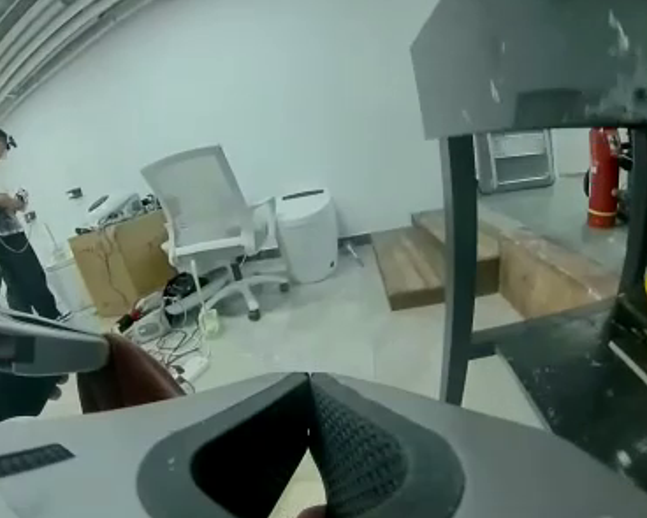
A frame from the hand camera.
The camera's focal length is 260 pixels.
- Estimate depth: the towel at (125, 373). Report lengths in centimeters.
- 16.5 cm.
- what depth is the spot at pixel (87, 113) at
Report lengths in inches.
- It's roughly 71.3 in from the lens.
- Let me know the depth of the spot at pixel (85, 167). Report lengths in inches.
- The camera is 79.1 in from the spot at pixel (85, 167).
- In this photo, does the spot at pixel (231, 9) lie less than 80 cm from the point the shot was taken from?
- Nope.
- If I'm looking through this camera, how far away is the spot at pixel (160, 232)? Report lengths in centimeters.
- Close to 178.6 cm.
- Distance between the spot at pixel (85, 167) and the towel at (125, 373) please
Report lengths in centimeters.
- Straight line: 306.6 cm.
